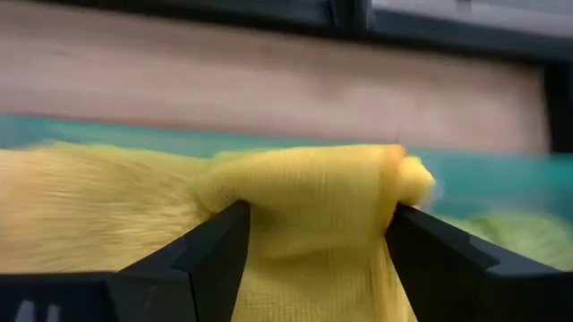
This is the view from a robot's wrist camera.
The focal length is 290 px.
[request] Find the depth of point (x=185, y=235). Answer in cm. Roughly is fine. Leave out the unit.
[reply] 8
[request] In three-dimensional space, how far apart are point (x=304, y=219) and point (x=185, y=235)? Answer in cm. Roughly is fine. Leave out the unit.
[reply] 4
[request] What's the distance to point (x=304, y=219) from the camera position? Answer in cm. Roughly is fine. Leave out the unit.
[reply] 11
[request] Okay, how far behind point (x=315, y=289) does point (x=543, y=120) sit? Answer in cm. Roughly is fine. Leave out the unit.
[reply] 8
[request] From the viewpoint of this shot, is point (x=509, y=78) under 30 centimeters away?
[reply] yes
